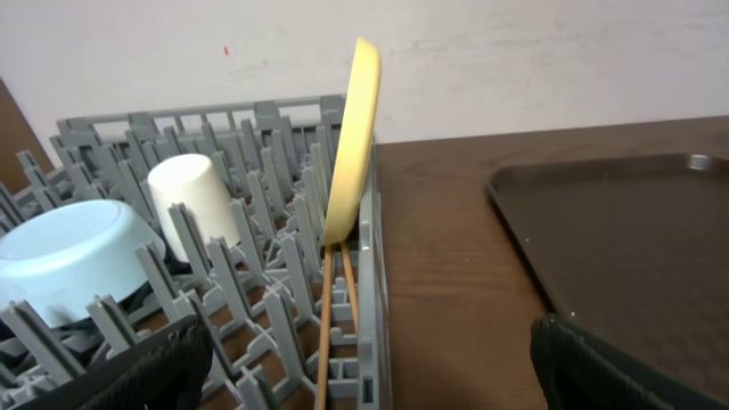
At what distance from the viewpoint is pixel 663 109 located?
0.59 meters

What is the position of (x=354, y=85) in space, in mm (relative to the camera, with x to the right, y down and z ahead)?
(-8, -82, 252)

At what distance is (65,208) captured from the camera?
31.0cm

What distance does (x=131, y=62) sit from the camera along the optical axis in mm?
539

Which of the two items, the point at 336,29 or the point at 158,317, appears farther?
the point at 336,29

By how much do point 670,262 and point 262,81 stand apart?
543 mm

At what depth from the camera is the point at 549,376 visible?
0.270 ft

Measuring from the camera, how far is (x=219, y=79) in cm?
55.5

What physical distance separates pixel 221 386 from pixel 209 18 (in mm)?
481

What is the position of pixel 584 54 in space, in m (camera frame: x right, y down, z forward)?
(0.325, -0.226, 0.546)

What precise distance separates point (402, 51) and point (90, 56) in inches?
17.93

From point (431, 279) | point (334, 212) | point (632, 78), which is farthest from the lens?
point (632, 78)

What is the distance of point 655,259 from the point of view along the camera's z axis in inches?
13.05

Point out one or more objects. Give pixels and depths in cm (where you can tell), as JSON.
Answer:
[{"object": "light blue bowl", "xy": [68, 256], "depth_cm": 25.5}, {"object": "pale yellow plate", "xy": [354, 144], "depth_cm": 25.1}, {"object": "white cup", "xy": [195, 205], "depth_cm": 32.8}, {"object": "grey dish rack", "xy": [262, 284]}]

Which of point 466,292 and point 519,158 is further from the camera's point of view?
point 519,158

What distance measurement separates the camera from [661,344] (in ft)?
0.86

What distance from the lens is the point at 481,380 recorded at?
0.25 m

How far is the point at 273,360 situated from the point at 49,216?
0.727 ft
